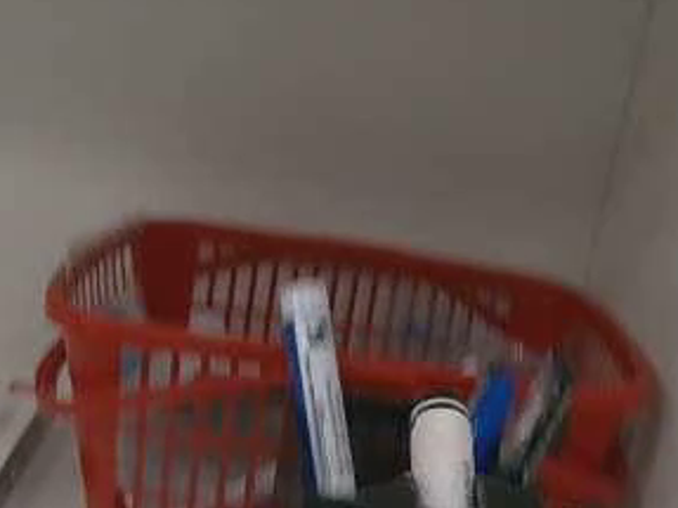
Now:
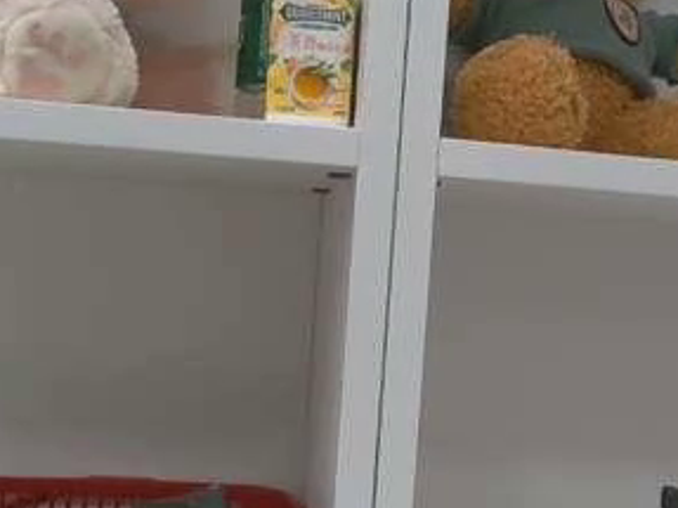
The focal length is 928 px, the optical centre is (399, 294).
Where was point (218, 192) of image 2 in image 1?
out of view
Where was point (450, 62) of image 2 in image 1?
out of view
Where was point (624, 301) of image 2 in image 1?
out of view
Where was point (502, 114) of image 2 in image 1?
out of view
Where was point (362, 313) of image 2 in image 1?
out of view
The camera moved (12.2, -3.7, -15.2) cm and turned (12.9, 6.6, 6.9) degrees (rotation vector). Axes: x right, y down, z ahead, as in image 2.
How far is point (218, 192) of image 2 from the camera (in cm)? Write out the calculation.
Match in image 1: out of view, so can't triangulate
Depth by eye ≈ 65.2 cm
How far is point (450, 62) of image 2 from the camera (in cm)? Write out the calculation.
Match in image 1: out of view, so can't triangulate
Depth by eye ≈ 56.5 cm
